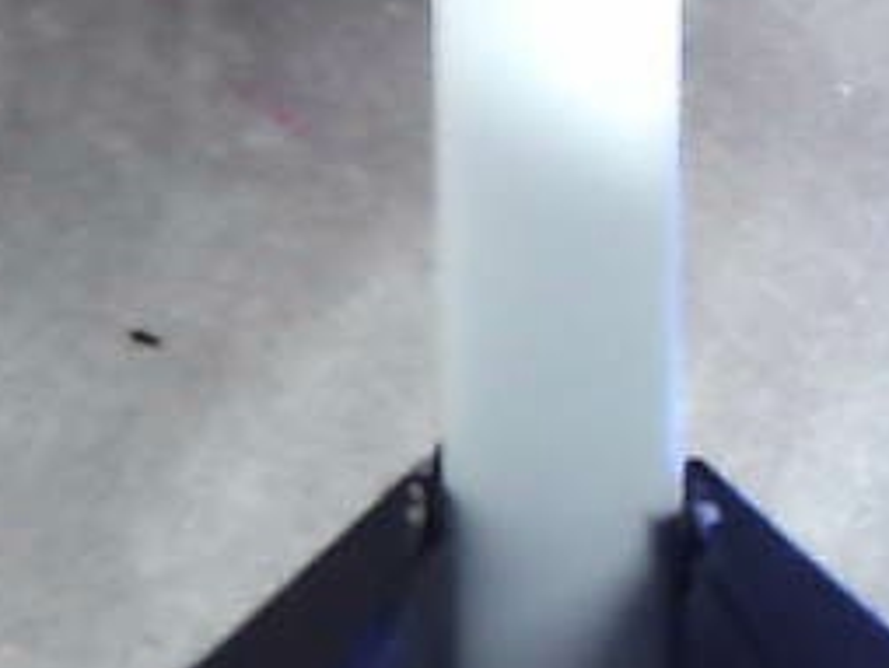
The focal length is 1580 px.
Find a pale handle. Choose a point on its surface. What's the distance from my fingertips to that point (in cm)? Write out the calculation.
Where the fingertips would meet: pixel (561, 516), depth ≈ 13.3 cm
Pale handle: pixel (554, 54), depth ≈ 10.8 cm
Forward = object depth - fingertip depth = 10.8 - 13.3 = -2.5 cm
Right of the fingertips ≈ 0.0 cm
Down from the fingertips ≈ -3.7 cm
Distance = √(forward² + right² + down²) = √((-2.5)² + 0.0² + (-3.7)²) = 4.5 cm
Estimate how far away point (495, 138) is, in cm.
11.0
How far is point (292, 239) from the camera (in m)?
0.256
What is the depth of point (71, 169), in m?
0.260
